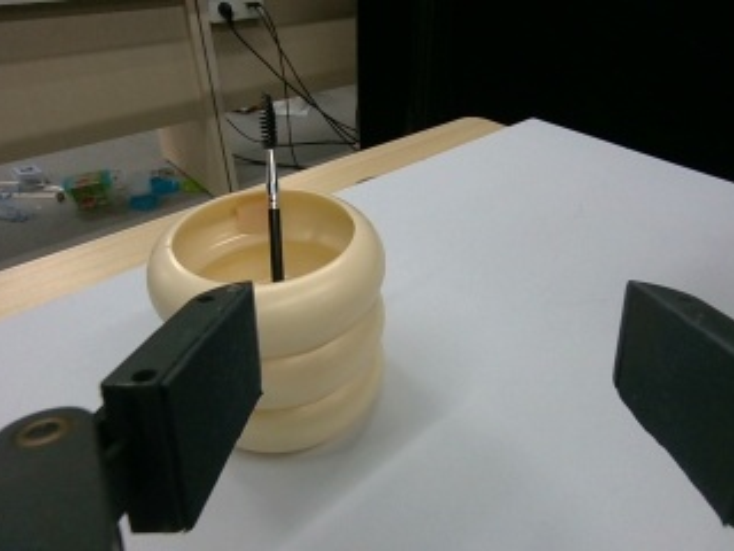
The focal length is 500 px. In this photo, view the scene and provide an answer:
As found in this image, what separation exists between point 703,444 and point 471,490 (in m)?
0.169

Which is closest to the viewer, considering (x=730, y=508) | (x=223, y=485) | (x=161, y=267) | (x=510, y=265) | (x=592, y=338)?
(x=730, y=508)

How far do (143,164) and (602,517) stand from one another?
2.206 m

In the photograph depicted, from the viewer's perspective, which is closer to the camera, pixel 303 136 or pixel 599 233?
pixel 599 233

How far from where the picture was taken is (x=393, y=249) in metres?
0.387

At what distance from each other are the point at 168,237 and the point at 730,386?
208 millimetres

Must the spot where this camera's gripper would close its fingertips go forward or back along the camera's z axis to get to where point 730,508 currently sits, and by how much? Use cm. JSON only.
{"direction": "back", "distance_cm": 4.4}

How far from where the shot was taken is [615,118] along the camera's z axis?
0.996 metres

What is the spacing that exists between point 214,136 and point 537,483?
65.02 inches

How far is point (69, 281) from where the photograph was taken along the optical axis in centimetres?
39.5

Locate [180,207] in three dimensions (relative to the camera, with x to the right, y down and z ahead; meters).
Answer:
(-0.665, -0.242, 1.826)

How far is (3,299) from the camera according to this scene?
0.380m

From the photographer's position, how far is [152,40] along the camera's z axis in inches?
55.68

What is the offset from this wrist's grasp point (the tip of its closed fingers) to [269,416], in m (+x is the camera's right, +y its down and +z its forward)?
(-0.060, 0.055, 0.113)

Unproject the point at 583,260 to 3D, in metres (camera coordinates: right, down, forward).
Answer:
(0.167, -0.011, 0.372)

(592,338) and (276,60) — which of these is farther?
(276,60)

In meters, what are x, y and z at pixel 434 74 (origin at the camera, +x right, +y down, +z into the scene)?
(0.189, -0.556, 1.369)

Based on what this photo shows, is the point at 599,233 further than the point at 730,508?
Yes

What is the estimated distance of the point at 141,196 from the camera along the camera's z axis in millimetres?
1871

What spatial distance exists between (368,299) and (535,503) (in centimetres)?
12.0

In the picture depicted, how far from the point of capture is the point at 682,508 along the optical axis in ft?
0.709

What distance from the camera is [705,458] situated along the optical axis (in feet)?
0.241

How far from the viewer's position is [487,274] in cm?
35.9

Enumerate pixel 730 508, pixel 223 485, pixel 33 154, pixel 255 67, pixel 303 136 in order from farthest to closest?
pixel 303 136 → pixel 255 67 → pixel 33 154 → pixel 223 485 → pixel 730 508

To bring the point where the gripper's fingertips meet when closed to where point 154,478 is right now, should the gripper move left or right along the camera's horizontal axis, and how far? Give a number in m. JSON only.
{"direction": "left", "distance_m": 0.046}

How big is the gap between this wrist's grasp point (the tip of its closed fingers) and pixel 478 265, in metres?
0.266

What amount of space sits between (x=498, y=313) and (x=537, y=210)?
0.499 feet
